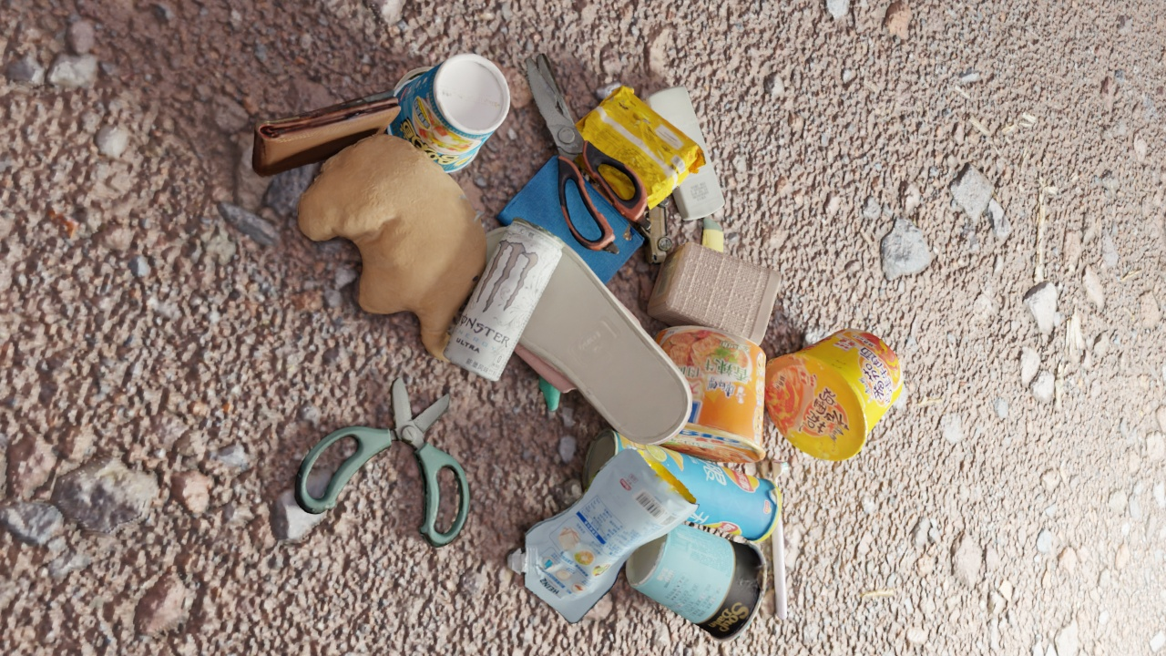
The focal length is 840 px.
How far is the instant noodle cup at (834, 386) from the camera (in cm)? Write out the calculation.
Edge pixels: (764, 390), (902, 389)
Actual size ≈ 16.2 cm
Size in pixels = √((902 − 764)² + (390 − 389)²) = 138 px
Depth = focal length × actual size / size in pixels = 840 × 16.2 / 138 = 98.6 cm
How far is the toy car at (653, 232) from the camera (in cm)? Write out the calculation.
Edge pixels: (651, 208), (659, 264)
Actual size ≈ 6.2 cm
Size in pixels = √((659 − 651)² + (264 − 208)²) = 57 px
Depth = focal length × actual size / size in pixels = 840 × 6.2 / 57 = 91.4 cm
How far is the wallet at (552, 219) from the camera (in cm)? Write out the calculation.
Edge pixels: (524, 185), (619, 269)
Actual size ≈ 13.3 cm
Size in pixels = √((619 − 524)² + (269 − 185)²) = 127 px
Depth = focal length × actual size / size in pixels = 840 × 13.3 / 127 = 88.0 cm
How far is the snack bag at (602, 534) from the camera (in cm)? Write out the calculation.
Edge pixels: (535, 595), (668, 470)
Actual size ≈ 18.2 cm
Size in pixels = √((668 − 535)² + (595 − 470)²) = 183 px
Depth = focal length × actual size / size in pixels = 840 × 18.2 / 183 = 83.5 cm
